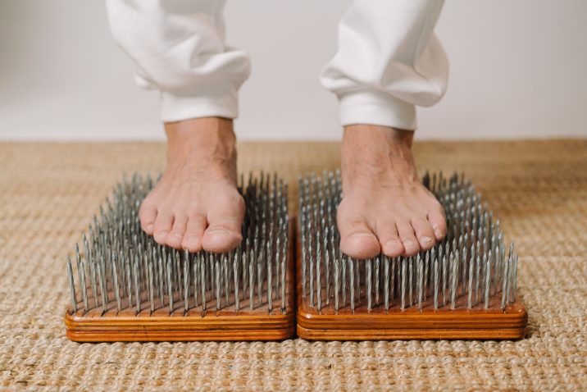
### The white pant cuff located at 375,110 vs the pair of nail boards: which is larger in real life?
the pair of nail boards

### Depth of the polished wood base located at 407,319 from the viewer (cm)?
104.7 cm

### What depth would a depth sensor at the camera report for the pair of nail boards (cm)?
112.9 cm

